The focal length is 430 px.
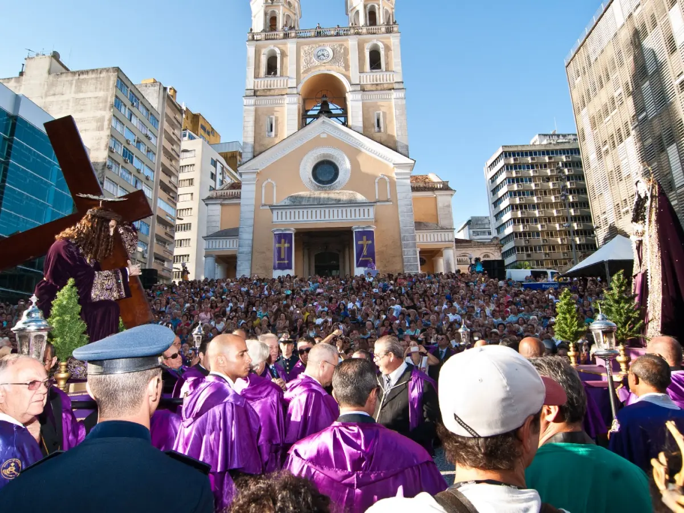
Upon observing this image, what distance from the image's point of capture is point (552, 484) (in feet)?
6.38

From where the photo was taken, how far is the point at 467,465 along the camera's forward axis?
140cm

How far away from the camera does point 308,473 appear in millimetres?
2451

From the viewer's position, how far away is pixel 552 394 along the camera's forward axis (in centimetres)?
195

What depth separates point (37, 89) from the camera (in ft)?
130

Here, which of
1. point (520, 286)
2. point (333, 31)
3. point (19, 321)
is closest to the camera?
point (19, 321)

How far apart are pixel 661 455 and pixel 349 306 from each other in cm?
1291

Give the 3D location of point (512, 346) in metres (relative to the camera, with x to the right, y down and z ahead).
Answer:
(2.20, 1.16, 5.60)

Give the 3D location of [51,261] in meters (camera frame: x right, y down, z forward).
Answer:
(-3.51, 0.06, 5.23)

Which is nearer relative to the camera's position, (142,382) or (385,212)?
(142,382)

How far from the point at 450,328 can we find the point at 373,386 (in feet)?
30.9

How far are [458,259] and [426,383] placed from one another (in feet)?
156

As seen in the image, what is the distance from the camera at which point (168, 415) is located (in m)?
3.06

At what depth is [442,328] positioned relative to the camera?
12273 millimetres

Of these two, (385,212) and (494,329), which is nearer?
(494,329)

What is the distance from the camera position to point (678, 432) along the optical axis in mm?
2004

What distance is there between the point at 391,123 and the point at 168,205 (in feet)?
98.6

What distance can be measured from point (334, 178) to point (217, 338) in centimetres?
2327

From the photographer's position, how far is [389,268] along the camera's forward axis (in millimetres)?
24562

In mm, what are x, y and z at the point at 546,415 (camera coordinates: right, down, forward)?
(977, 757, 2062)

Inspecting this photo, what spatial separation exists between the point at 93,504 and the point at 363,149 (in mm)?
25906

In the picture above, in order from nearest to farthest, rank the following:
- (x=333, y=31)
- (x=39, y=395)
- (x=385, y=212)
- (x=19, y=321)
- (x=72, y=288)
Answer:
1. (x=39, y=395)
2. (x=19, y=321)
3. (x=72, y=288)
4. (x=385, y=212)
5. (x=333, y=31)

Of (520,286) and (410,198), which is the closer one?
(520,286)
